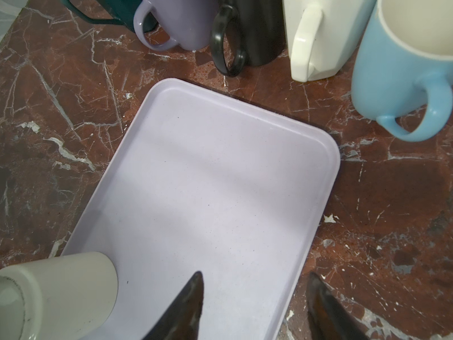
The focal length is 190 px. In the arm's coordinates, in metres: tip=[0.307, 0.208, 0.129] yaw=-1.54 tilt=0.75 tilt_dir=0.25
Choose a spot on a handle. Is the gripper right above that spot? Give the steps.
Handle: at (433, 83)
Where the gripper would land: (275, 251)
Error right in the picture: about 0.114 m
Error up in the picture: about 0.110 m
Picture right, in the arm's axes = (cos(yaw), sin(yaw)) = (cos(-1.54), sin(-1.54)) = (0.031, -1.000)
Picture up, in the arm's axes = (-sin(yaw), cos(yaw)) = (1.000, 0.031)
Move = error right * picture right + error up * picture up = 0.114 * (0.031, -1.000) + 0.110 * (1.000, 0.031) = (0.114, -0.111) m
Goal = tip + move = (0.307, 0.208) + (0.114, -0.111) = (0.421, 0.097) m
Distance to move = sqrt(0.114^2 + (-0.111)^2) = 0.159 m
Lined up (within 0.02 m)? 0.159 >= 0.02, so no
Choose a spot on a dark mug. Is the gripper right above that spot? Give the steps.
Dark mug: at (252, 19)
Where the gripper would land: (275, 251)
Error right in the picture: about -0.013 m
Error up in the picture: about 0.222 m
Picture right, in the arm's axes = (cos(yaw), sin(yaw)) = (cos(-1.54), sin(-1.54)) = (0.031, -1.000)
Picture up, in the arm's axes = (-sin(yaw), cos(yaw)) = (1.000, 0.031)
Move = error right * picture right + error up * picture up = -0.013 * (0.031, -1.000) + 0.222 * (1.000, 0.031) = (0.222, 0.020) m
Goal = tip + move = (0.307, 0.208) + (0.222, 0.020) = (0.529, 0.228) m
Distance to move = sqrt(0.222^2 + 0.020^2) = 0.223 m
Lined up (within 0.02 m)? 0.223 >= 0.02, so no
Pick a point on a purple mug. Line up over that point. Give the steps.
Purple mug: at (184, 18)
Where the gripper would land: (275, 251)
Error right in the picture: about -0.103 m
Error up in the picture: about 0.259 m
Picture right, in the arm's axes = (cos(yaw), sin(yaw)) = (cos(-1.54), sin(-1.54)) = (0.031, -1.000)
Picture up, in the arm's axes = (-sin(yaw), cos(yaw)) = (1.000, 0.031)
Move = error right * picture right + error up * picture up = -0.103 * (0.031, -1.000) + 0.259 * (1.000, 0.031) = (0.256, 0.111) m
Goal = tip + move = (0.307, 0.208) + (0.256, 0.111) = (0.563, 0.319) m
Distance to move = sqrt(0.256^2 + 0.111^2) = 0.279 m
Lined up already (within 0.02 m)? 0.279 >= 0.02, so no
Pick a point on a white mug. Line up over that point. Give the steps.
White mug: at (324, 24)
Where the gripper would land: (275, 251)
Error right in the picture: about 0.051 m
Error up in the picture: about 0.174 m
Picture right, in the arm's axes = (cos(yaw), sin(yaw)) = (cos(-1.54), sin(-1.54)) = (0.031, -1.000)
Picture up, in the arm's axes = (-sin(yaw), cos(yaw)) = (1.000, 0.031)
Move = error right * picture right + error up * picture up = 0.051 * (0.031, -1.000) + 0.174 * (1.000, 0.031) = (0.176, -0.046) m
Goal = tip + move = (0.307, 0.208) + (0.176, -0.046) = (0.483, 0.162) m
Distance to move = sqrt(0.176^2 + (-0.046)^2) = 0.182 m
Lined up already (within 0.02 m)? 0.182 >= 0.02, so no
